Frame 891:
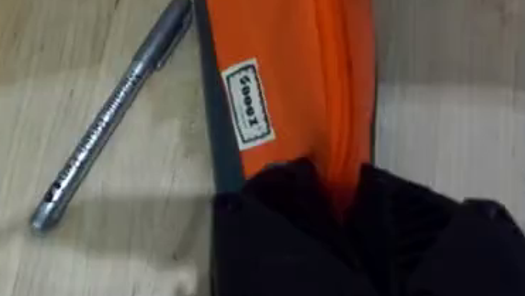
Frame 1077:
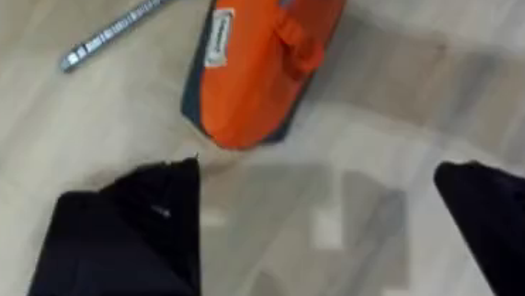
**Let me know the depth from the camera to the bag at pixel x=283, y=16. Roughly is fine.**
28 cm

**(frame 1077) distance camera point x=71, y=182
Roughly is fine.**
34 cm

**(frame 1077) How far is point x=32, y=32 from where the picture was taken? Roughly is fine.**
36 cm

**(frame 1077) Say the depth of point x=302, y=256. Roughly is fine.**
36 cm

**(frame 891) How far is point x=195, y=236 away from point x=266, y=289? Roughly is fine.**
15 cm

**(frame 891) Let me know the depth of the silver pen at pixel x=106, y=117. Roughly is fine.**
26 cm

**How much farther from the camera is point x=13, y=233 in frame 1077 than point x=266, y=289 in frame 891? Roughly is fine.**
22 cm

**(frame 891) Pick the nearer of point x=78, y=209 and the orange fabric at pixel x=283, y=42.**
The orange fabric at pixel x=283, y=42

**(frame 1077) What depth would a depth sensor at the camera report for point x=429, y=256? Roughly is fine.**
37 cm

